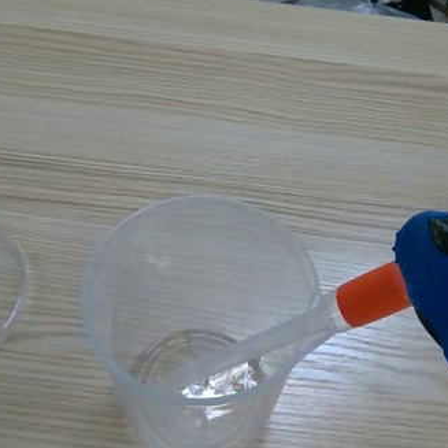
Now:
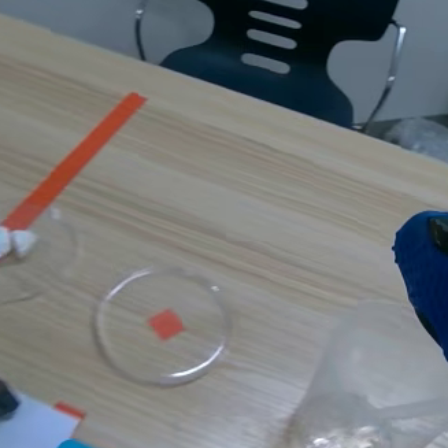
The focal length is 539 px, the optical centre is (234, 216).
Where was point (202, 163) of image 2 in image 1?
out of view
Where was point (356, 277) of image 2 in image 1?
[202, 173]
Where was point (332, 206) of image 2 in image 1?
[165, 90]
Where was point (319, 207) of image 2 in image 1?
[148, 95]
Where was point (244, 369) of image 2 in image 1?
[50, 334]
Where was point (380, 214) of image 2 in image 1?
[229, 87]
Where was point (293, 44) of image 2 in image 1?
out of view
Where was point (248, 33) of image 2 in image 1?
out of view
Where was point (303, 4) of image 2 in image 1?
out of view
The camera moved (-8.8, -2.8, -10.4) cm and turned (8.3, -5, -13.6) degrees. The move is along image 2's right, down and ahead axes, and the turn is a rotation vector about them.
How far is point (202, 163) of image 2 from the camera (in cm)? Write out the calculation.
Same point in image 1: out of view, so can't triangulate
Estimated depth ≈ 49.7 cm
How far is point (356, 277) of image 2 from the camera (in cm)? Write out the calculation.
Same point in image 1: (202, 173)
Lens distortion: small
Without the rotation = (202, 173) rotated by (-8.3, 5, 13.6) degrees = (250, 250)
Shift in x = 250 - 356 = -106 px
Pixels from centre = 250 - 234 = 16 px
Depth = (focal length × move right - pixels from centre × move ahead) / shift = (539 × (-8.8) - 16 × (-10.4)) / (-106) = (-4743.2 - (-166.4)) / (-106) = -4576.8 / (-106) = 43.2 cm
